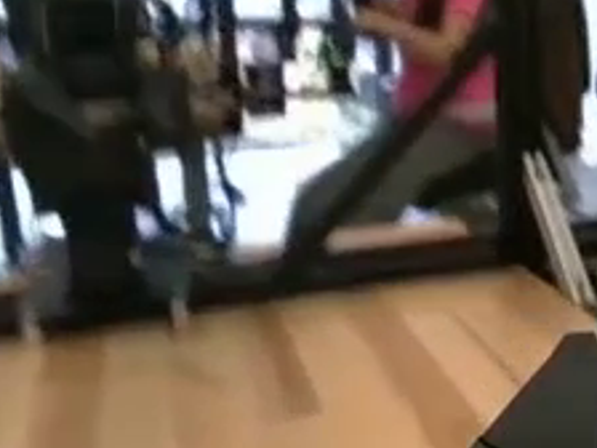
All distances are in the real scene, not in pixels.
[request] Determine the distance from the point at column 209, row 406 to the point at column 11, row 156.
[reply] About 19.4cm
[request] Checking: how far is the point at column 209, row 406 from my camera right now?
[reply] About 58.5cm
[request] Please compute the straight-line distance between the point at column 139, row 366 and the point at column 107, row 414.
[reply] About 7.3cm
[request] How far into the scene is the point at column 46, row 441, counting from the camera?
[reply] About 56.1cm
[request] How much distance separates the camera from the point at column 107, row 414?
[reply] About 58.8cm
